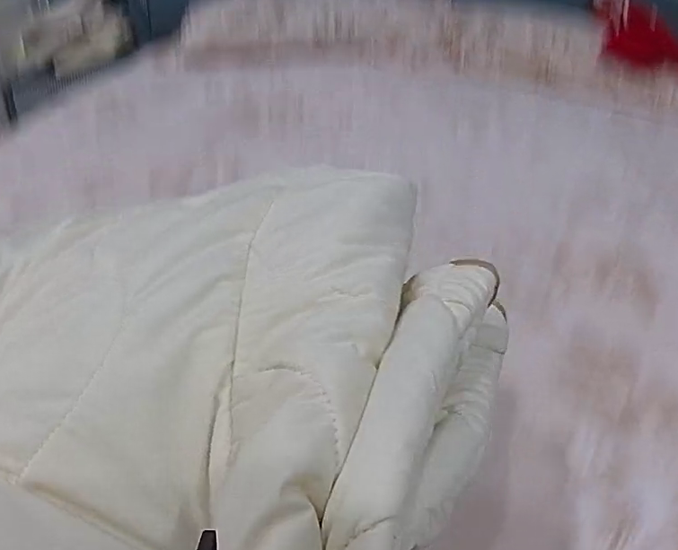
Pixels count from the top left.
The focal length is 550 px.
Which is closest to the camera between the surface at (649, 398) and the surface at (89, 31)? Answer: The nearer one is the surface at (649, 398).
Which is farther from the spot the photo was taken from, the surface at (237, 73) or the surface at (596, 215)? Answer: The surface at (237, 73) lies farther out.
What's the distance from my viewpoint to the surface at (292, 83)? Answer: I'd estimate 98.9 centimeters.
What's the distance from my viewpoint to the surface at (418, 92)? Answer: 93.6 centimeters from the camera.
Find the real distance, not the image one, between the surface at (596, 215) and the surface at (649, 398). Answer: Straight line: 27.9 centimeters.
